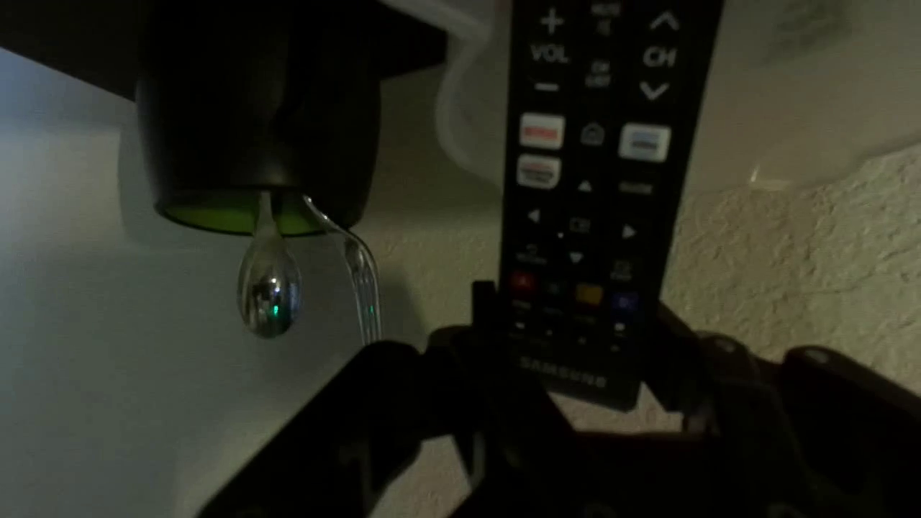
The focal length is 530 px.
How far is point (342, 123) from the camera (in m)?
0.220
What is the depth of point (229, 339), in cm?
37.1
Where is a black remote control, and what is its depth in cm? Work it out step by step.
Location: (609, 65)
Opposite edges: (506, 168), (678, 206)
Size in the image = sqrt((678 - 506)**2 + (206 - 168)**2) = 176 px
Actual size ~ 4.2 cm
Depth = focal length * actual size / size in the image = 530 * 4.2 / 176 = 12.6 cm
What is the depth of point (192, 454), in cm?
37.9
